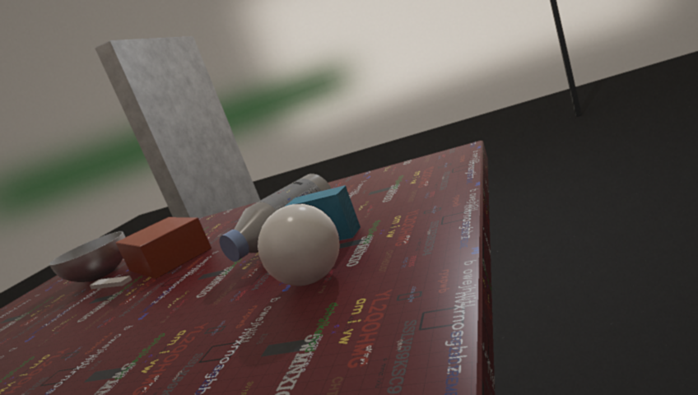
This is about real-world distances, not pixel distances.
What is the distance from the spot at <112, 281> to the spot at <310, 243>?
36.6 centimeters
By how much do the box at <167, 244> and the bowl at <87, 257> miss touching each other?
2.0 centimeters
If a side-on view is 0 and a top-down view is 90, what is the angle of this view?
14 deg
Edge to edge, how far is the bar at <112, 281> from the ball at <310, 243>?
28.2 centimeters
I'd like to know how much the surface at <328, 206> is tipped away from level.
90 deg
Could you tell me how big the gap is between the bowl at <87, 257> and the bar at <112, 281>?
1.4 centimeters
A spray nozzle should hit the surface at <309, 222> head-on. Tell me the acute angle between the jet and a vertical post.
52 deg
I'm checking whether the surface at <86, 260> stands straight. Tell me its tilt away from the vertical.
6 deg
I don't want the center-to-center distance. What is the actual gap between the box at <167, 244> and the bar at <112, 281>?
1.2 centimeters
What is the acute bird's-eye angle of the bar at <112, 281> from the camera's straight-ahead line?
57 deg
